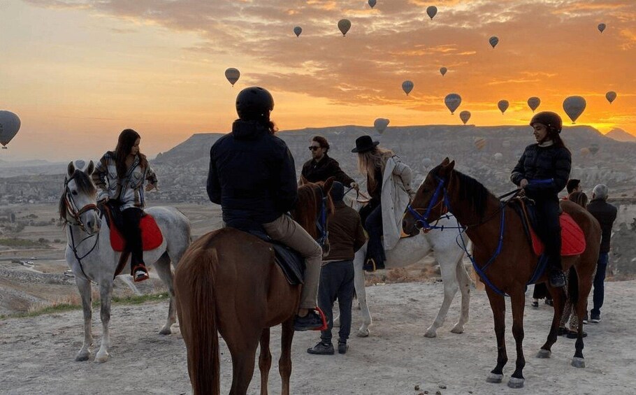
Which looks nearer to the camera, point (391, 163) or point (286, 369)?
point (286, 369)

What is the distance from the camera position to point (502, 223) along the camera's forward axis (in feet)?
24.1

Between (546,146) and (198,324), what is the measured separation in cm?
544

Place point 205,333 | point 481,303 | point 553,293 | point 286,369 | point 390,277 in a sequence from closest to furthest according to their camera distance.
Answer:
point 205,333, point 286,369, point 553,293, point 481,303, point 390,277

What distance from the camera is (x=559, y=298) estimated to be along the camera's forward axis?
338 inches

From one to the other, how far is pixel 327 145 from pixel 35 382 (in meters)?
5.47

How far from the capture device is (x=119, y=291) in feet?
98.7

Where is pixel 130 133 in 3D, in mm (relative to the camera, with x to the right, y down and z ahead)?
(-2948, -999, 8891)

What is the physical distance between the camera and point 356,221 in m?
8.62

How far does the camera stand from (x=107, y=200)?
8.84 metres

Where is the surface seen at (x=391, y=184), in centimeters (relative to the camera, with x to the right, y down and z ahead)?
(120, -21, 932)

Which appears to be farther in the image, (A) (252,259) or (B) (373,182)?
(B) (373,182)

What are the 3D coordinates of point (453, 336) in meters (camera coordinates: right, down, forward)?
(2.29, 2.36, 9.59)

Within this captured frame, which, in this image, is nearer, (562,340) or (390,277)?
(562,340)

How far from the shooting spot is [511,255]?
7.32 meters

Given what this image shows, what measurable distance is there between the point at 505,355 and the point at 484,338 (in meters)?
2.07

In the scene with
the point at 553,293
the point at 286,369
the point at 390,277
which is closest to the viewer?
the point at 286,369

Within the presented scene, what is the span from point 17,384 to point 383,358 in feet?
16.6

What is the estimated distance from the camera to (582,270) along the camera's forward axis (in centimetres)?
863

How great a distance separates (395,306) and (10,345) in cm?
721

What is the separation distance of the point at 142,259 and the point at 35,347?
240cm

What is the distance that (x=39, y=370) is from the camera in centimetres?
811

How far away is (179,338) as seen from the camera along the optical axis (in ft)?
31.4
